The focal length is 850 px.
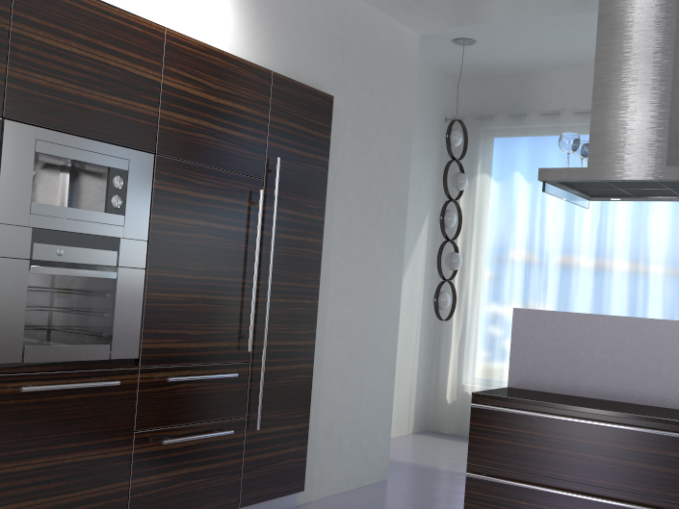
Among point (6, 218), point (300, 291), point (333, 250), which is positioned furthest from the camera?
point (333, 250)

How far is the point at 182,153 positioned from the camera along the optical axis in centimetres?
418

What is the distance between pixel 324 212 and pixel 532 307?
3.28 metres

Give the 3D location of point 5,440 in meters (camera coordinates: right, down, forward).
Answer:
(-1.33, 0.74, 3.43)

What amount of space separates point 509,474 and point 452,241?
128 inches

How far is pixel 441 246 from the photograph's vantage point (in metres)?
7.06

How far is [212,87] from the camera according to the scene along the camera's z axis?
4.34 metres

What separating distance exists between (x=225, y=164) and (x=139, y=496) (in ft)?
5.57

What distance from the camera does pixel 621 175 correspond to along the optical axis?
14.9 ft

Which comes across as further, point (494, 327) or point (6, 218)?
point (494, 327)

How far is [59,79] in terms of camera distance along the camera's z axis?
3.59 m

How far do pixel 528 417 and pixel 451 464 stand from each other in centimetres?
272

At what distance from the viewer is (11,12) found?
11.1ft

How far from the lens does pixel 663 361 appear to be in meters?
4.29

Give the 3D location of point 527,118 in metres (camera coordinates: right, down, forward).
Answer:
(1.75, -1.26, 7.92)

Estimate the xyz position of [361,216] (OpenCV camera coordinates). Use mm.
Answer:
(148, -247, 5641)

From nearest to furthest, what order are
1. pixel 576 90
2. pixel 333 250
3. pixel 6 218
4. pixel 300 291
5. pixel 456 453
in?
1. pixel 6 218
2. pixel 300 291
3. pixel 333 250
4. pixel 456 453
5. pixel 576 90

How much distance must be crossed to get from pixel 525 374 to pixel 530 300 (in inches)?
126

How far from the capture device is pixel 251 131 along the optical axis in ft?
15.1

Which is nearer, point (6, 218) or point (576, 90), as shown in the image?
point (6, 218)

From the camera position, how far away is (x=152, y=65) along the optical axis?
13.1 ft

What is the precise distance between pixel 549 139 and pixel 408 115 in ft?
7.43

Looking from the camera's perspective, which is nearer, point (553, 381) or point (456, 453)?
point (553, 381)
